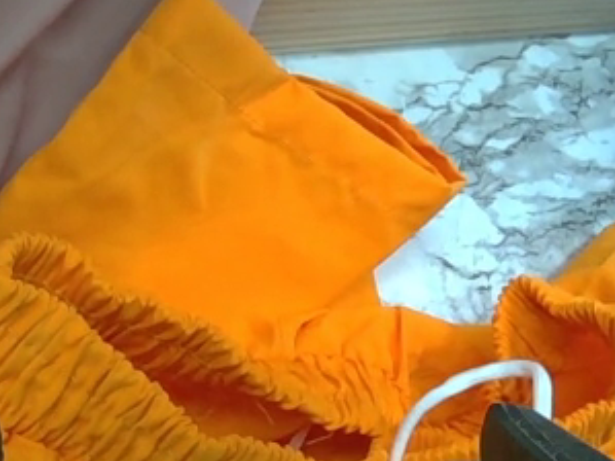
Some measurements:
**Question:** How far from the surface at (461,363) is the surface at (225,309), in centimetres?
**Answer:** 9.0cm.

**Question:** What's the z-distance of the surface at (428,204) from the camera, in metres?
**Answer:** 0.337m.

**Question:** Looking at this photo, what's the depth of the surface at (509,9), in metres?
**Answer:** 0.447m.

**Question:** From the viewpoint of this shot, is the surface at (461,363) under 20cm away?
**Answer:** No.

